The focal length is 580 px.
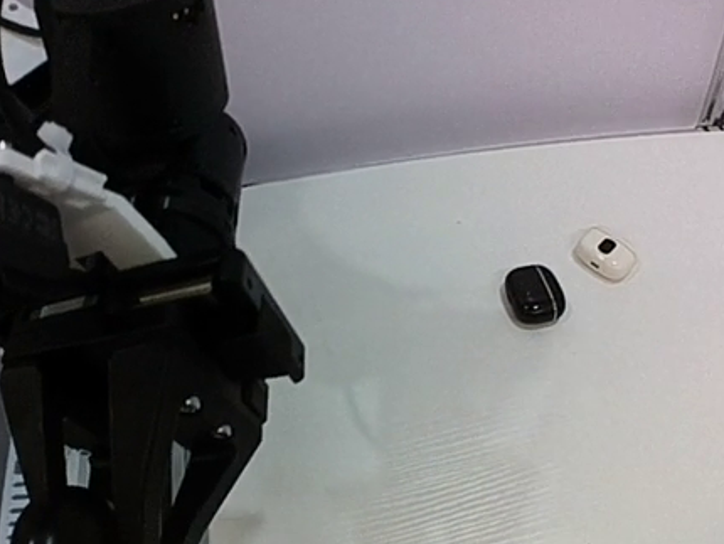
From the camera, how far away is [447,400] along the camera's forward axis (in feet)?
1.345

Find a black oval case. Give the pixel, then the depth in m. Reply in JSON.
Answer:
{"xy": [534, 298], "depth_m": 0.445}

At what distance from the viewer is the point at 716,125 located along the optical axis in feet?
2.284

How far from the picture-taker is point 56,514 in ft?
0.393

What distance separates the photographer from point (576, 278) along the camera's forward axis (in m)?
0.480

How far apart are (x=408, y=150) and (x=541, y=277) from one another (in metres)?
0.280

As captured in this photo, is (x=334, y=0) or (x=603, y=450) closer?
(x=603, y=450)

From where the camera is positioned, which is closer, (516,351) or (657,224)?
(516,351)

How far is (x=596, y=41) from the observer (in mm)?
605

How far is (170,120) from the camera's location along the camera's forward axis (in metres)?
0.194

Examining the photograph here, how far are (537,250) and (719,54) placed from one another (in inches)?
17.52

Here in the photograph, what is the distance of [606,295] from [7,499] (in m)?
0.517

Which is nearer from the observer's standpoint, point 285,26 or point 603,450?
point 603,450

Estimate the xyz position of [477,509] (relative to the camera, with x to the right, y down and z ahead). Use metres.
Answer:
(0.078, 0.154, 0.352)

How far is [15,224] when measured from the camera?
11.3 cm

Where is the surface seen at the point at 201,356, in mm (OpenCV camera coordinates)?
(-47, 25, 162)

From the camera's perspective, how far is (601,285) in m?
0.474

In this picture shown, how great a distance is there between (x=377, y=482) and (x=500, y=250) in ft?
0.789
